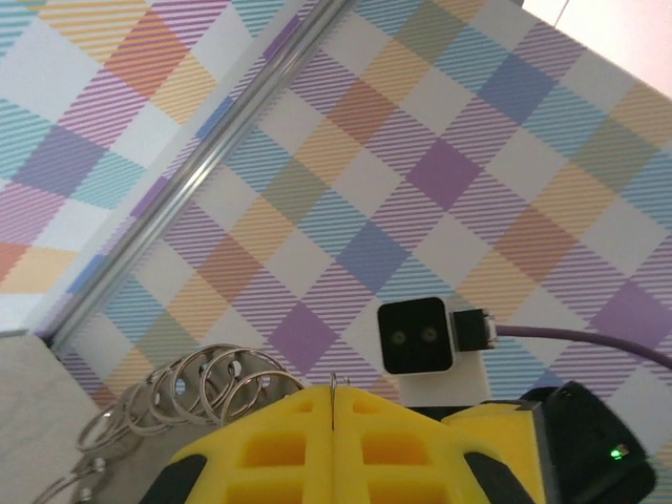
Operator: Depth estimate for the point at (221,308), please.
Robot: Roughly 0.711 m.
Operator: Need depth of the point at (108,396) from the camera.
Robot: Somewhere near 0.733 m.
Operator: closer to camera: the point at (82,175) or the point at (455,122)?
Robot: The point at (82,175) is closest.
